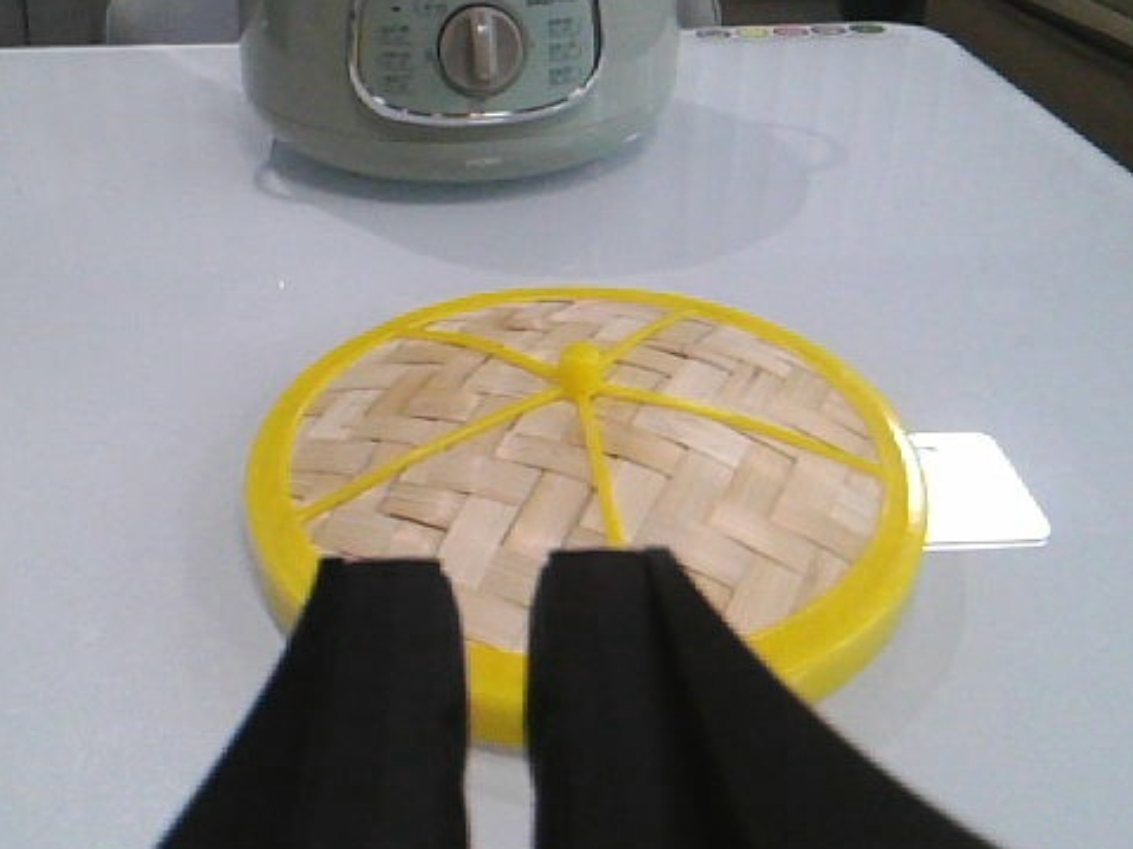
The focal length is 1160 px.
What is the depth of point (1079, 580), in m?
0.357
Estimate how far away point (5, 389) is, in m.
0.461
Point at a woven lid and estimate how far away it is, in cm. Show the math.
Location: (488, 433)
Edge pixels: (260, 554), (910, 456)
Size in the image = √((910 - 260)² + (554 - 456)²) = 657 px
Real size ≈ 20.9 cm
Depth = focal length × real size / size in the image = 1160 × 20.9 / 657 = 36.9 cm
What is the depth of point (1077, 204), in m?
0.595
